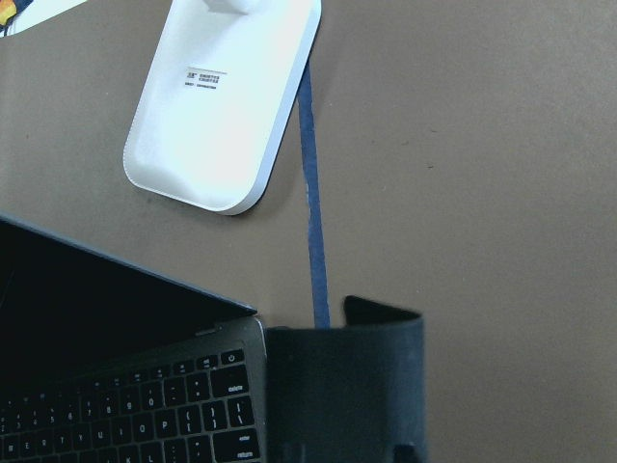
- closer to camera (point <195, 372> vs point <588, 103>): Point <588, 103>.
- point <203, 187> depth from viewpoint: 293 millimeters.
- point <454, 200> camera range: 248 millimeters.
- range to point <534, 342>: 222 millimeters.
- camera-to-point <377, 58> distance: 280 millimeters.
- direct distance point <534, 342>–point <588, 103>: 126 millimeters.
